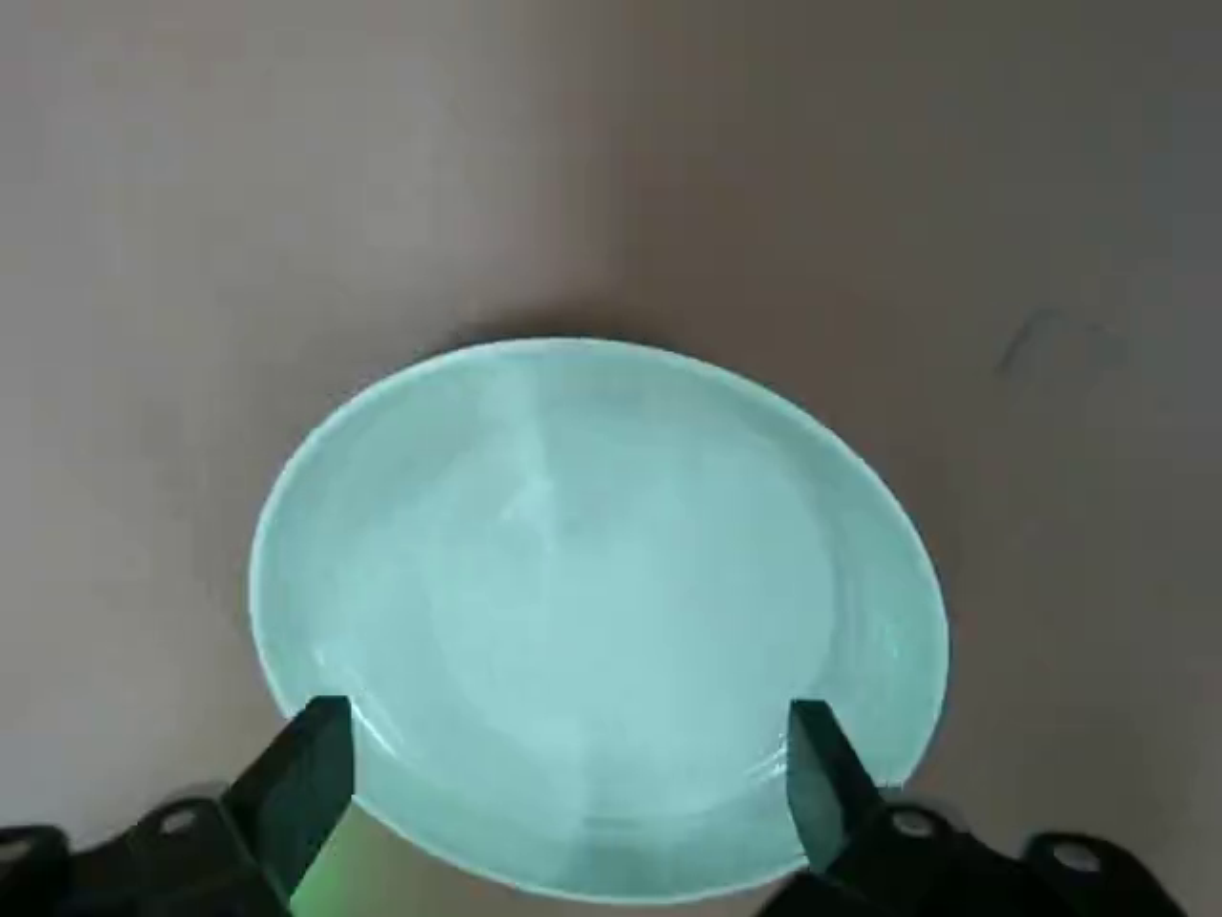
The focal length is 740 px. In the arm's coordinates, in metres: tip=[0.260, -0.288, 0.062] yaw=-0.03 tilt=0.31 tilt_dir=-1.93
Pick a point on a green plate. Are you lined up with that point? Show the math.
Green plate: pixel (596, 612)
Where the gripper would land: (612, 551)
Gap right in the image ≈ -0.005 m
Gap up in the image ≈ -0.022 m
Image right, in the arm's axes = (cos(yaw), sin(yaw)) = (cos(-0.03), sin(-0.03)) = (1.000, -0.030)
Image up, in the arm's axes = (-sin(yaw), cos(yaw)) = (0.030, 1.000)
Move = gap right · image right + gap up · image up = -0.005 · (1.000, -0.030) + (-0.022) · (0.030, 1.000) = (-0.006, -0.022) m
New position = tip + move = (0.260, -0.288) + (-0.006, -0.022) = (0.254, -0.310) m
Length of the move = √((-0.006)² + (-0.022)²) = 0.023 m
Lined up (within 0.02 m)? 0.023 ≥ 0.02, so no
